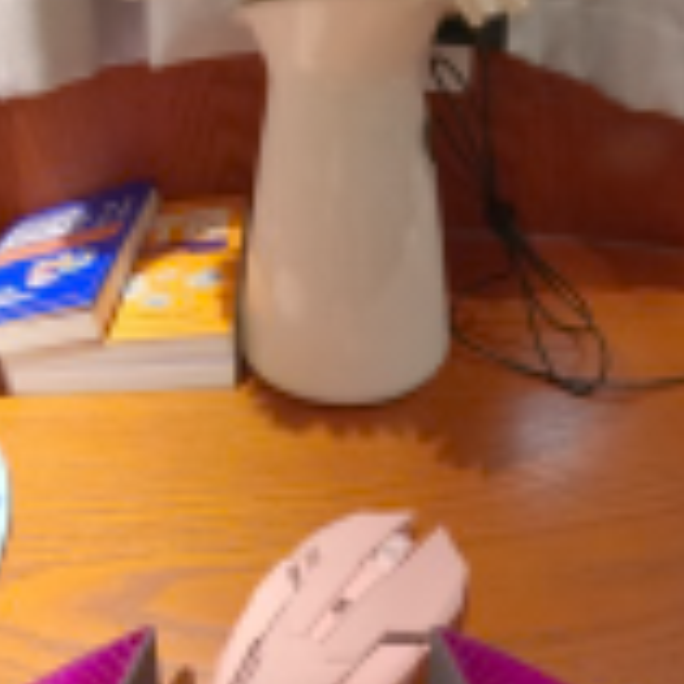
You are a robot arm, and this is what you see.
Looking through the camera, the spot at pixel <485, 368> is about 355 mm away.
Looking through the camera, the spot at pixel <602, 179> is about 496 mm away.
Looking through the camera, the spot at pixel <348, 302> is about 292 mm away.
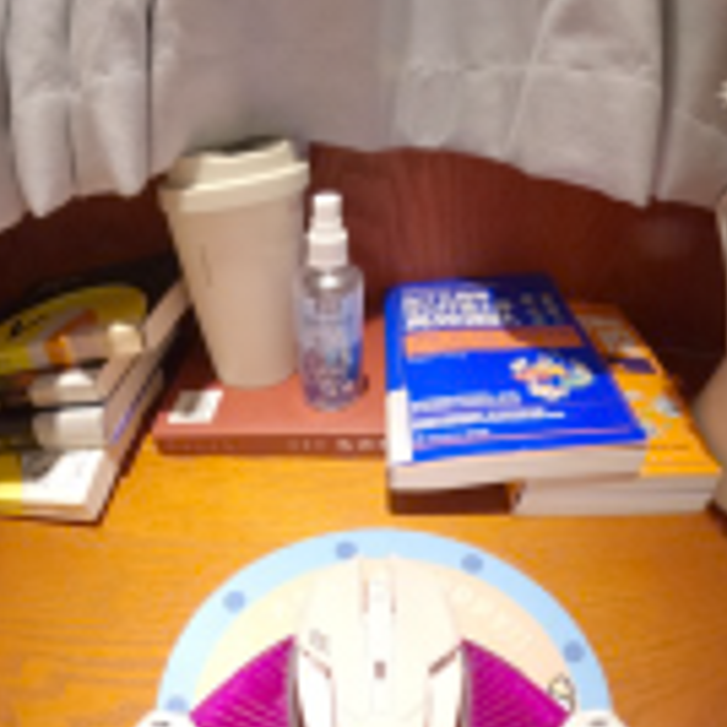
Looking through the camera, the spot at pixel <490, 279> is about 398 mm away.
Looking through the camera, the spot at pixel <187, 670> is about 184 mm away.
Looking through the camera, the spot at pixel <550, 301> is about 362 mm away.
